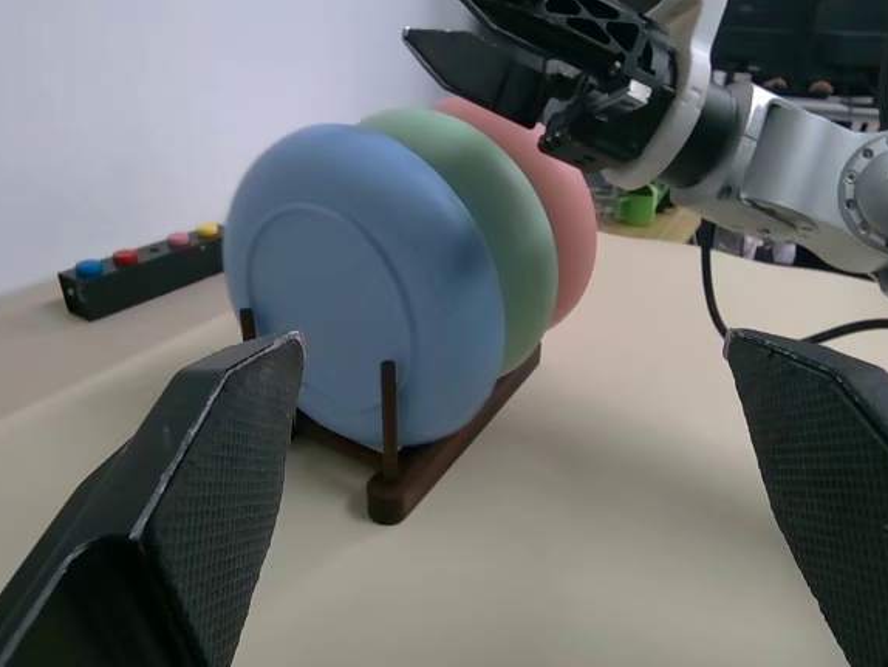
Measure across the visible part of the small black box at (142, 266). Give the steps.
Actual size ≈ 5.1 cm
Edge pixels: (137, 248), (152, 297)
Size in the image = √((152 - 137)² + (297 - 248)²) = 51 px
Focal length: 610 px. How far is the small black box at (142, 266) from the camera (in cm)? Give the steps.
Distance from the camera = focal length · actual size / size in the image = 610 · 5.1 / 51 = 61.0 cm
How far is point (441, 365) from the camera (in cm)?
30.2
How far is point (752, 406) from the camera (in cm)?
9.3
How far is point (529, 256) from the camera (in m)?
0.339
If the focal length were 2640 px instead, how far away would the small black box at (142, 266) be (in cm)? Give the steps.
Distance from the camera = focal length · actual size / size in the image = 2640 · 5.1 / 51 = 264.0 cm
